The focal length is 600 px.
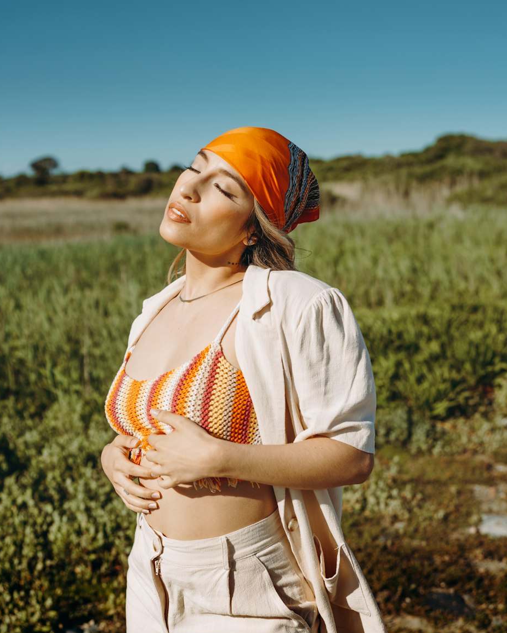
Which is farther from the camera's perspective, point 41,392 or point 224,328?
point 41,392

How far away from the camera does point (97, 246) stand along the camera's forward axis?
11.8 metres

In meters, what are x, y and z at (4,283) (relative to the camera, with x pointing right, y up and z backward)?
(-3.12, 0.41, -7.47)

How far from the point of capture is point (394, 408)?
5035 millimetres

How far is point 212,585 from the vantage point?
1.36 meters

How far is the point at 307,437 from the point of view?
1.32m

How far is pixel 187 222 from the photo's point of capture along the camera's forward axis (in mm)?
1478

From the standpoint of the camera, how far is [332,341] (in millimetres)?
1308

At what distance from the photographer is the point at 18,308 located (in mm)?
6522

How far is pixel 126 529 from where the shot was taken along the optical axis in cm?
356

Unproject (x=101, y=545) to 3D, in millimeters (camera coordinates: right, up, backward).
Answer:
(-882, -1328, -3410)

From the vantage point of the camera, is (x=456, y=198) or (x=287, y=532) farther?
(x=456, y=198)

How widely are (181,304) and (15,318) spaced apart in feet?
14.2

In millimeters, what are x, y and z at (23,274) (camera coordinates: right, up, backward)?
(-3332, 615, -8642)

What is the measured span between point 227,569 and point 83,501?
2612 millimetres

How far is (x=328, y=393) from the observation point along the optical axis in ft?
4.27

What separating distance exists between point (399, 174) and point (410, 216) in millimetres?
22639

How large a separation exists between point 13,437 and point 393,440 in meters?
2.93

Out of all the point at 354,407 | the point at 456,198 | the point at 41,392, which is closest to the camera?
the point at 354,407

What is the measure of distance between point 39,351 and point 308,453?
4.49 meters

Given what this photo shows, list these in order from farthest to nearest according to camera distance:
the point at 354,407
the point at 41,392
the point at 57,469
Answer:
the point at 41,392 > the point at 57,469 > the point at 354,407

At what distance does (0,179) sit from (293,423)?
4743 cm

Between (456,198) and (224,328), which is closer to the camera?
(224,328)
